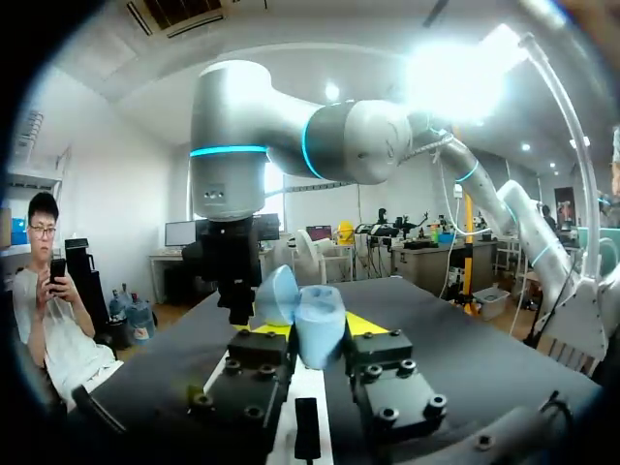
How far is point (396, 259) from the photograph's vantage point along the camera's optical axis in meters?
1.773

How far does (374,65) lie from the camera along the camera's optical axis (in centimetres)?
154.7

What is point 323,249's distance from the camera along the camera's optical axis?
1.495 metres

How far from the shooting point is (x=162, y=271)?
2.244m

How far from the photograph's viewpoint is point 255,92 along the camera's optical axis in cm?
17.2

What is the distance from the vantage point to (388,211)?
2.804 metres

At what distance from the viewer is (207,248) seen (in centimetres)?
23.0

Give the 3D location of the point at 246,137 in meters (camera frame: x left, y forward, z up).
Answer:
(0.076, 0.187, 0.105)

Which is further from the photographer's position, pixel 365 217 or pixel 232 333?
pixel 365 217

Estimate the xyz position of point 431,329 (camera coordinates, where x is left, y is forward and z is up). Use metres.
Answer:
(-0.214, 0.316, -0.177)

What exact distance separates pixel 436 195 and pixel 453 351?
3131 mm

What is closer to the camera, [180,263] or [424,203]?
[180,263]

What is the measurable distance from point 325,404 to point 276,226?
2374 mm

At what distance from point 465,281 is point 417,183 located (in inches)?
92.02

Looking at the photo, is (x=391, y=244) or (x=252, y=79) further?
(x=391, y=244)

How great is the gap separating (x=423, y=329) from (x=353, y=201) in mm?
2596

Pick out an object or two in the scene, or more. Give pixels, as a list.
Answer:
- open earbud case (320, 314)

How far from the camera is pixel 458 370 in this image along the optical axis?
7.25 inches
